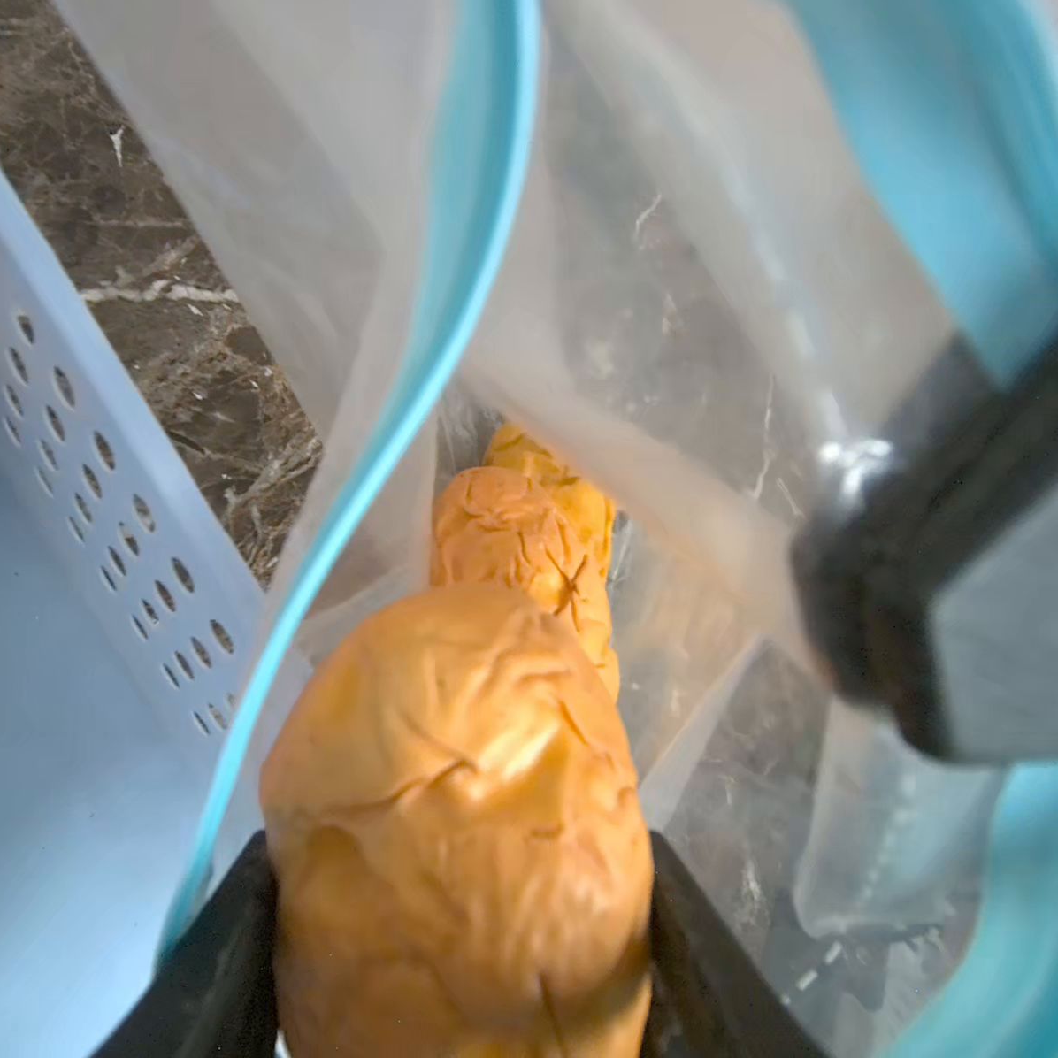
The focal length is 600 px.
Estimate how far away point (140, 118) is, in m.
0.231
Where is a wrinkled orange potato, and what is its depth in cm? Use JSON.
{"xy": [460, 804], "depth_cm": 6.8}
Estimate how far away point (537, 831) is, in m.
0.068
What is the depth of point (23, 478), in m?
0.167
